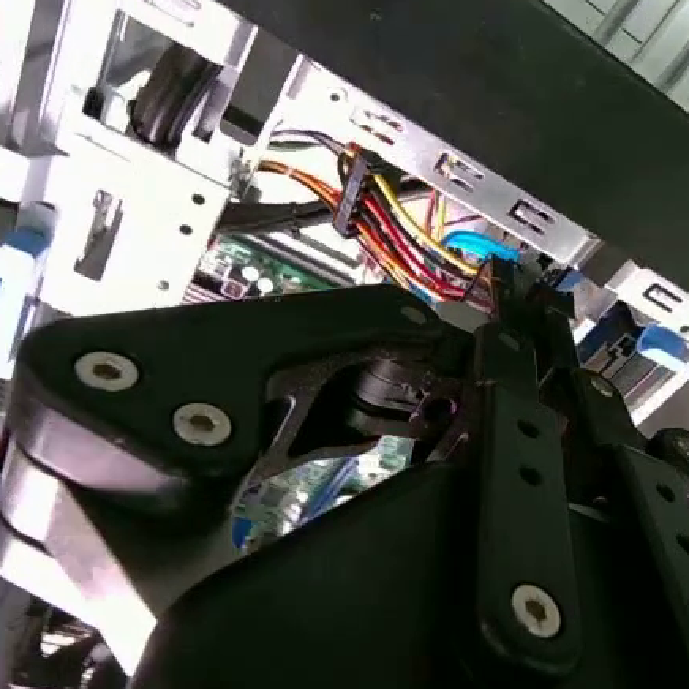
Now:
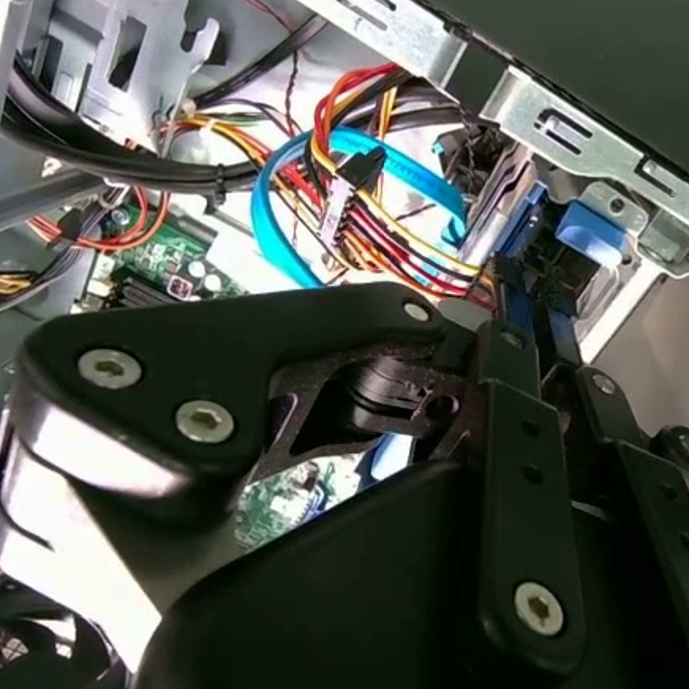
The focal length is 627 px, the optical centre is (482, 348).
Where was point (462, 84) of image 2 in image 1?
[592, 265]
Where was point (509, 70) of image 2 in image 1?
[630, 258]
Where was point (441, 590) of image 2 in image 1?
on the gripper
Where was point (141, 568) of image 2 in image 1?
on the gripper
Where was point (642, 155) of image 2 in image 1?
out of view
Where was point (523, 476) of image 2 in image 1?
on the gripper
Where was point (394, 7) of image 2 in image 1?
[552, 219]
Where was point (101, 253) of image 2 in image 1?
hidden
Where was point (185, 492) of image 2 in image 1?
on the gripper
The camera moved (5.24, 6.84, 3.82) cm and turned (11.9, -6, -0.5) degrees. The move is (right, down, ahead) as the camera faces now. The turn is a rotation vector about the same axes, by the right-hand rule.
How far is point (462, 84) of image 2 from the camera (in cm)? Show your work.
Match in image 1: (592, 265)
Lens distortion: small
Without the rotation = (592, 265) rotated by (-11.9, 6, 0.5) degrees = (661, 397)
Disparity in y = 397 - 84 = 313 px
Pixels from centre = 397 - 348 = 49 px
Depth = (focal length * move down - pixels from centre * move ahead) / disparity = (627 * 6.84 - 49 * 3.82) / 313 = (4288.68 - 187.18) / 313 = 4101.5 / 313 = 13.1 cm
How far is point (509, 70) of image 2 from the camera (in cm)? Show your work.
Match in image 1: (630, 258)
Lens distortion: small
Without the rotation = (630, 258) rotated by (-11.9, 6, 0.5) degrees = (700, 390)
Disparity in y = 390 - 70 = 320 px
Pixels from centre = 390 - 348 = 42 px
Depth = (focal length * move down - pixels from centre * move ahead) / disparity = (627 * 6.84 - 42 * 3.82) / 320 = (4288.68 - 160.44) / 320 = 4128.24 / 320 = 12.9 cm
